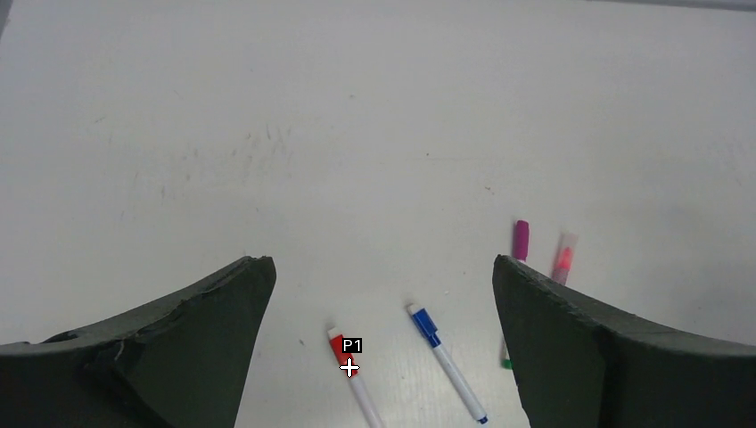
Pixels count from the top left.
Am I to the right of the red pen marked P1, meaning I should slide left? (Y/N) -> Y
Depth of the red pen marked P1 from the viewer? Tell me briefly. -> 0.310 metres or so.
